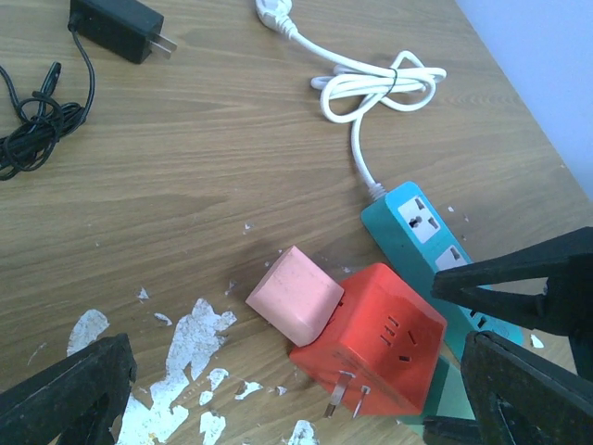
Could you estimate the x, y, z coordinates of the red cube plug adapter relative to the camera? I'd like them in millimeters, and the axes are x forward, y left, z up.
(189, -44, -59)

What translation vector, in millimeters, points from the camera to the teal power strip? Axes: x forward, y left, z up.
(290, -101, 2)

